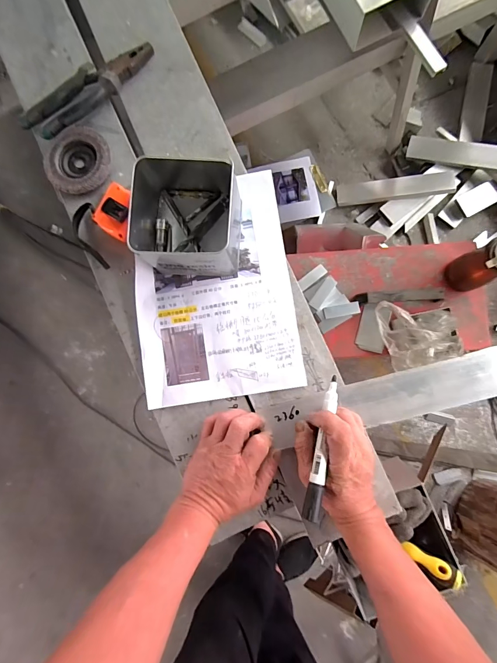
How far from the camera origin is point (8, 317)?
46.05 inches

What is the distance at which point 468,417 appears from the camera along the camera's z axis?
3.493ft

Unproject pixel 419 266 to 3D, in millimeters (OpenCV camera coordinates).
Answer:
(390, -148, 761)

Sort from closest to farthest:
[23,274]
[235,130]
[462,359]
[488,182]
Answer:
1. [462,359]
2. [235,130]
3. [488,182]
4. [23,274]

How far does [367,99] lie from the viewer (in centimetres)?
114.7

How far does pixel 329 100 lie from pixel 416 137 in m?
0.323

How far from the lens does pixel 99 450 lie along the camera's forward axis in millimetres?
1101

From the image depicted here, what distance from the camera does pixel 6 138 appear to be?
1221 millimetres

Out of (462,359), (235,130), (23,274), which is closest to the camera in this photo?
(462,359)

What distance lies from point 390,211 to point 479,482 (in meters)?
0.874

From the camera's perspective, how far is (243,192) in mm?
457

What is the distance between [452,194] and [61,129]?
3.646 ft

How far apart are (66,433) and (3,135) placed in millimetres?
1106

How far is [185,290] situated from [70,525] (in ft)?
3.466

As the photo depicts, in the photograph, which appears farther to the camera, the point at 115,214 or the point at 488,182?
the point at 488,182

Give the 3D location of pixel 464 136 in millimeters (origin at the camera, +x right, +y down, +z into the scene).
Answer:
(706, -637, 1096)

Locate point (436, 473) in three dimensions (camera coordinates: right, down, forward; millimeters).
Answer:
(584, 441, 1038)

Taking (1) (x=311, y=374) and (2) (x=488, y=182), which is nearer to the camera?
(1) (x=311, y=374)

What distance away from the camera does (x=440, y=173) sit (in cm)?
108.4

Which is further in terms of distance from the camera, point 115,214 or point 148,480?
point 148,480

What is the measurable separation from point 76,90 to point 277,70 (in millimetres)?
598

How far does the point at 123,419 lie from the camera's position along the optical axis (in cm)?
109.9

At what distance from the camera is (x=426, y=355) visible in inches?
24.10
